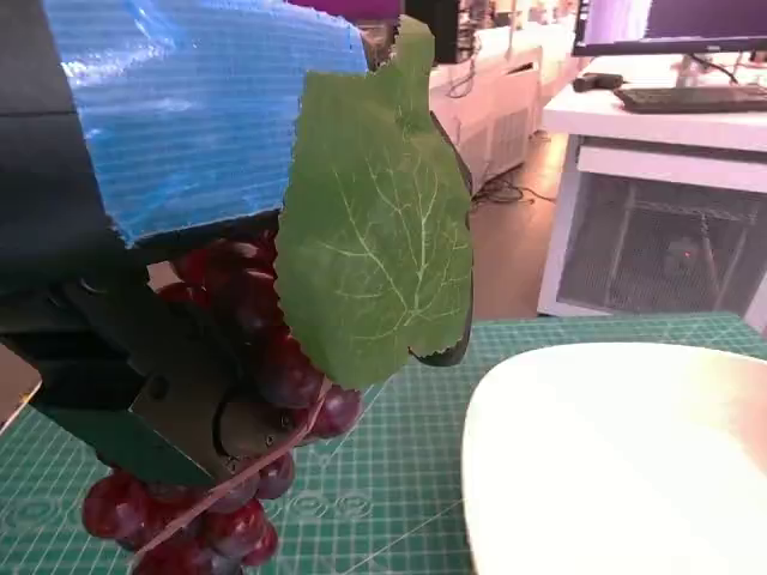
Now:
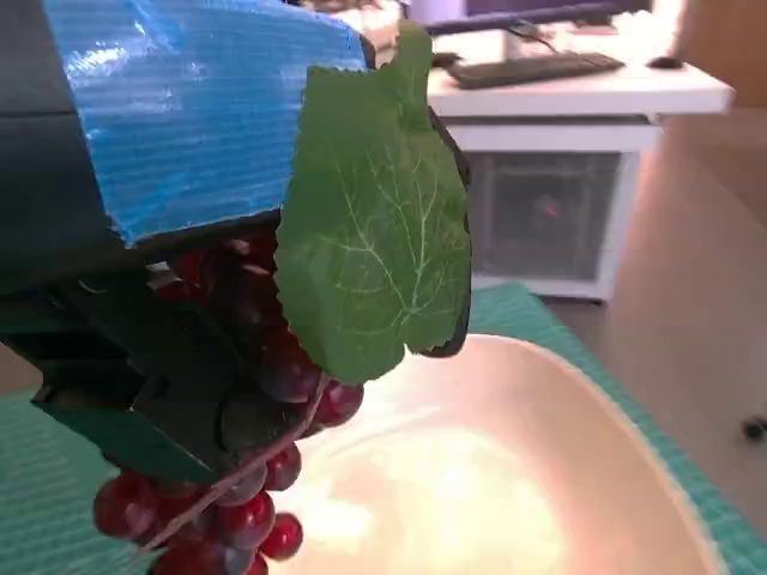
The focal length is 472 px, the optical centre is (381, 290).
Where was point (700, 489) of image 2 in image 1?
out of view
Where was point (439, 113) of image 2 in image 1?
[597, 133]
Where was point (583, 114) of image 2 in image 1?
[765, 152]
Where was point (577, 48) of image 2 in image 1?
[762, 81]
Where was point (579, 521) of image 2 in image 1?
out of view
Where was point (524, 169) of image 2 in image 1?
[671, 205]
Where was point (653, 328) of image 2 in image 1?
out of view
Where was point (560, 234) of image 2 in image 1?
[698, 280]
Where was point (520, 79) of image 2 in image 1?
[695, 108]
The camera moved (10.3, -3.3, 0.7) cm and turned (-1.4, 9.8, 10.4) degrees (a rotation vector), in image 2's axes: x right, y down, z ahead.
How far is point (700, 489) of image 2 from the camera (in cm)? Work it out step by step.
In image 1: out of view, so can't triangulate
Depth by eye ≈ 27.9 cm
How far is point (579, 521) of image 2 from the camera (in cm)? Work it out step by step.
In image 1: out of view, so can't triangulate
Depth by eye ≈ 26.1 cm
